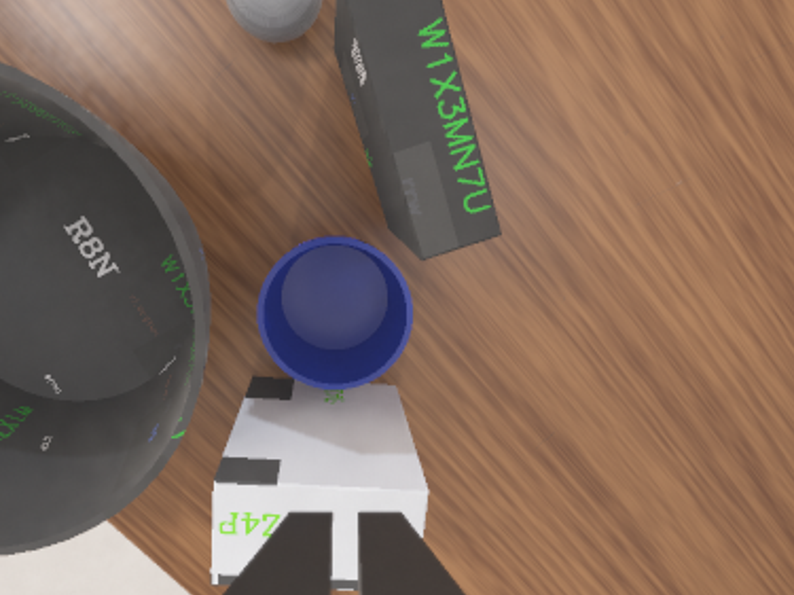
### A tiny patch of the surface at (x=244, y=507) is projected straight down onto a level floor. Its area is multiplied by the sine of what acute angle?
90°

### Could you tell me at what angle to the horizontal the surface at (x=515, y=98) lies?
0°

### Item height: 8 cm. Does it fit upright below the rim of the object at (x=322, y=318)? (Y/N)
N

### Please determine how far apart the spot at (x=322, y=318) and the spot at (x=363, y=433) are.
7 cm

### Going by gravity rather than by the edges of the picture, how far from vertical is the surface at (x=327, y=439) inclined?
0°

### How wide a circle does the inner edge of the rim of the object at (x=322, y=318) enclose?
6 cm

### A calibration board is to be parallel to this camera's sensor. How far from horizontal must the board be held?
12°

